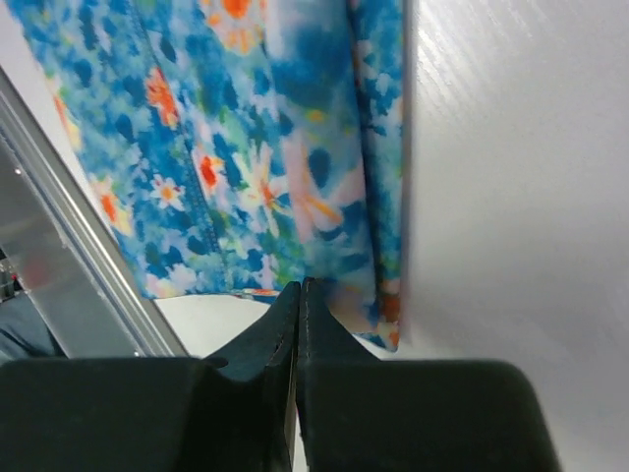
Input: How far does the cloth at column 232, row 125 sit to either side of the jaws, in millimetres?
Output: left by 30 millimetres
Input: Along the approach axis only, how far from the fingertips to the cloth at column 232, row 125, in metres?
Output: approximately 0.060 metres
